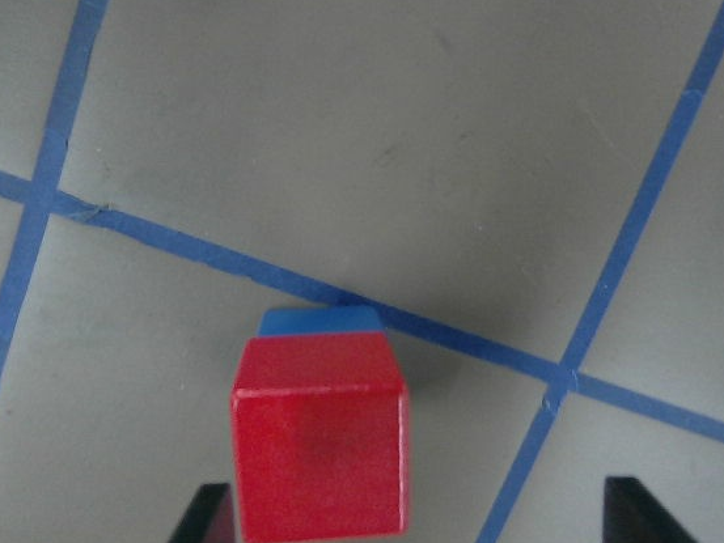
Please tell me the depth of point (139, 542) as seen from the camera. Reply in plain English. From the lens, point (139, 542) is about 28.2 centimetres away.
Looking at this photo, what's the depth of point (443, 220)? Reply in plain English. The z-distance from the camera to point (443, 220) is 25.9 centimetres.
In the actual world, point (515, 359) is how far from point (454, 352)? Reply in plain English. Going straight from point (515, 359) to point (454, 352) covers 2.8 centimetres.
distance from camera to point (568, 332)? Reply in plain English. The estimated depth of point (568, 332) from the camera is 27.5 centimetres.
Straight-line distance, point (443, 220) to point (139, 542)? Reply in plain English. The distance of point (443, 220) from point (139, 542) is about 20.3 centimetres.
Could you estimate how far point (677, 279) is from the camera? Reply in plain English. Along the camera's viewing axis, point (677, 279) is 27.3 centimetres out.
